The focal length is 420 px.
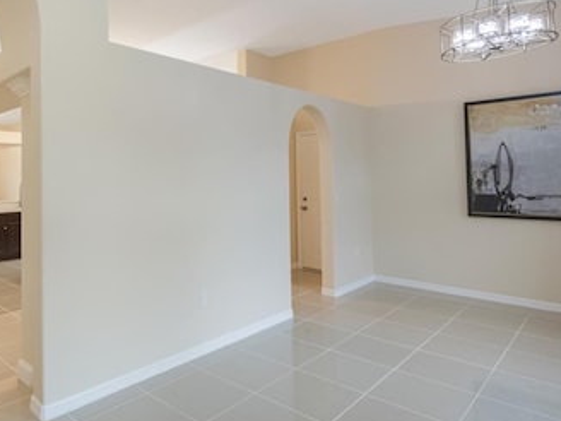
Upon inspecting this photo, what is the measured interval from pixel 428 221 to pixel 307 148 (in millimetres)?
1958

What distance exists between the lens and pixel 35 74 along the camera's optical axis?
2216mm

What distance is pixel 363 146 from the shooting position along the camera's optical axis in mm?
6029

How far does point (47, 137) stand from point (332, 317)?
3429 millimetres

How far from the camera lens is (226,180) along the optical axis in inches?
145

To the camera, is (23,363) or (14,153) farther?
(14,153)

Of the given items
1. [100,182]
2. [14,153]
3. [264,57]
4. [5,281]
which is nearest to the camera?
[100,182]

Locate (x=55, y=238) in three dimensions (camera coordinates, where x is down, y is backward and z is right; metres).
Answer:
(0.18, -2.34, -1.36)

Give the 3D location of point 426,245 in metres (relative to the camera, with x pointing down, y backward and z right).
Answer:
(0.39, -6.00, 1.72)

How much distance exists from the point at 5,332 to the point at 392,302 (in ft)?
13.6

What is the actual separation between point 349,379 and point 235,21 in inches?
158

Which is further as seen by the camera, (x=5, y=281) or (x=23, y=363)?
(x=5, y=281)

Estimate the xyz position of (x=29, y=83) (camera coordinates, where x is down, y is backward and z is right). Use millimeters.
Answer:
(-817, -2360, -1606)

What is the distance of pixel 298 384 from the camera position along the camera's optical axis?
3.20m

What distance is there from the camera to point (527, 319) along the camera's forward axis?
5073 millimetres

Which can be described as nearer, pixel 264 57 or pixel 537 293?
pixel 537 293

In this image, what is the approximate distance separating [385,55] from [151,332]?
4.73 meters

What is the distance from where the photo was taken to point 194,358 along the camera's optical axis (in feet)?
11.2

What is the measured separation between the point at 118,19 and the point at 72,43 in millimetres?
2643

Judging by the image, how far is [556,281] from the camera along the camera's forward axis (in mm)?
5369

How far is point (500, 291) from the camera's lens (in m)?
5.66

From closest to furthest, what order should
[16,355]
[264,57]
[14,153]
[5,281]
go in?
[16,355] → [5,281] → [264,57] → [14,153]

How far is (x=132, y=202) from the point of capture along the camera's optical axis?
111 inches
